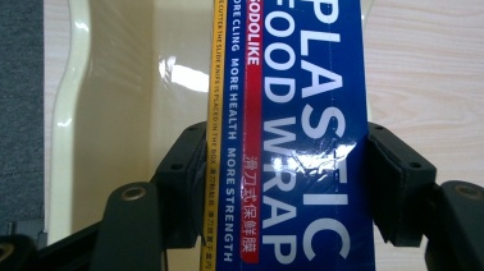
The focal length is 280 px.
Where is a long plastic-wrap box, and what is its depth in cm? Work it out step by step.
Position in the image: (288, 99)
Edges: (208, 123), (366, 123)
Apparent span = 366 − 208 = 158 px
True span ≈ 5.3 cm
Distance = focal length × true span ÷ apparent span = 280 × 5.3 ÷ 158 = 9.4 cm
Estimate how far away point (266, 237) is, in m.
0.08
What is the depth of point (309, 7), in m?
0.10
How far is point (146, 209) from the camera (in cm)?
6.1
